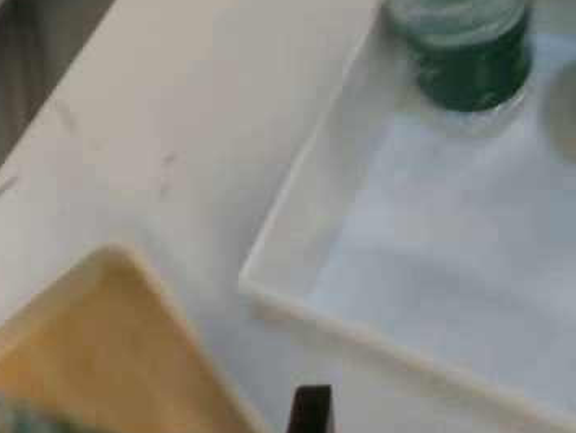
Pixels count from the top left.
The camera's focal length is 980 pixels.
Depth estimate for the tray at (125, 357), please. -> 51.4 cm.
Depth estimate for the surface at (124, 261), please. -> 52.7 cm.
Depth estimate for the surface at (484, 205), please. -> 48.5 cm.
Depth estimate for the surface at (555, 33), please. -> 50.3 cm.
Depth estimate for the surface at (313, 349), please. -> 48.7 cm.
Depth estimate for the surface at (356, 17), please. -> 54.9 cm.
